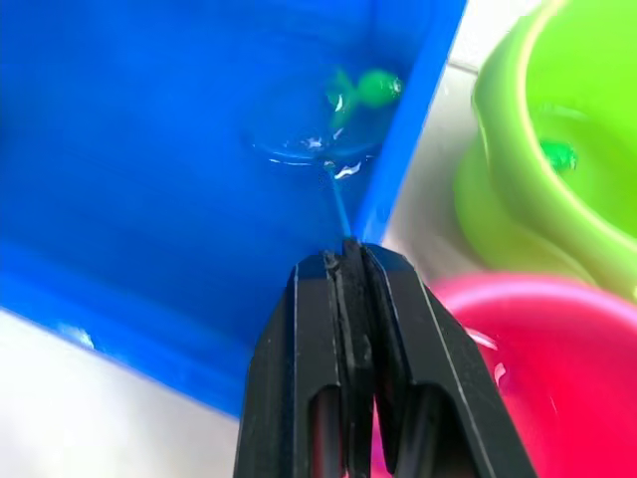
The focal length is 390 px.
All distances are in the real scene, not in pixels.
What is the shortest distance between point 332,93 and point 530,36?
0.094 m

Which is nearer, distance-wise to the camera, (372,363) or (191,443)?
(372,363)

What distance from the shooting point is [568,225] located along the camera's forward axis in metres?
0.114

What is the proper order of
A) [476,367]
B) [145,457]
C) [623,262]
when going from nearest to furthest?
[476,367] < [623,262] < [145,457]

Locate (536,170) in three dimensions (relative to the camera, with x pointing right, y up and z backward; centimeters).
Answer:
(6.5, 1.9, -11.5)

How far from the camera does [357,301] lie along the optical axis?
0.073 meters

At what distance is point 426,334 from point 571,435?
136 millimetres

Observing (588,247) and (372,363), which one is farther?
(588,247)

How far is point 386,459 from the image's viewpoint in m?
0.067

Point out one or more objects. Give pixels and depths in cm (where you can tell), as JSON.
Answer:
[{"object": "green fish", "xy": [558, 155], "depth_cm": 19.0}, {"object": "net", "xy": [336, 204]}]

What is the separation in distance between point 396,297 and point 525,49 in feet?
0.341

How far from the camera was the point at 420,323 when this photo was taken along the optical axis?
6.3 cm

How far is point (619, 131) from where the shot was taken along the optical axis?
7.58 inches

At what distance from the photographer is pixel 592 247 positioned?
0.113 m

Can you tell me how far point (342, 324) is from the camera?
6.7cm

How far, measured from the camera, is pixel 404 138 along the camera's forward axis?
127mm

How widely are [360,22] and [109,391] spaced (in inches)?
8.46

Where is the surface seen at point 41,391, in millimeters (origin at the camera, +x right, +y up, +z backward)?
(-127, -71, -176)
